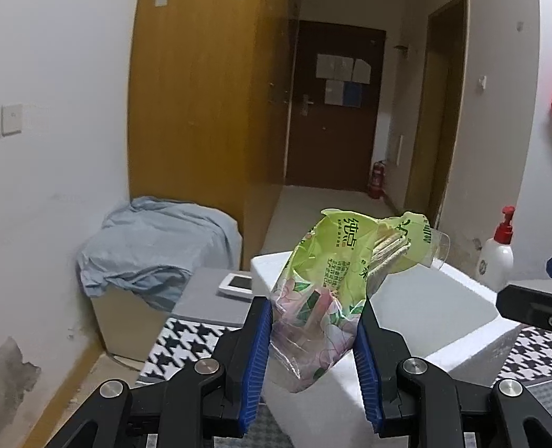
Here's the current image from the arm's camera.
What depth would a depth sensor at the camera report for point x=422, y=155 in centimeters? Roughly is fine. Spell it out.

two hundred sixty-six centimetres

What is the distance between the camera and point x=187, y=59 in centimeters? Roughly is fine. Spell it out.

one hundred twenty-four centimetres

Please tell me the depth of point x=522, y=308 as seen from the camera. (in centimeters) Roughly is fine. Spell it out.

thirteen centimetres

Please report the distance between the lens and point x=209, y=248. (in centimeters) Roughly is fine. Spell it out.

one hundred twenty-one centimetres

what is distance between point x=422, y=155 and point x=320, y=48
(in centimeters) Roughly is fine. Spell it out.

one hundred eighty-five centimetres

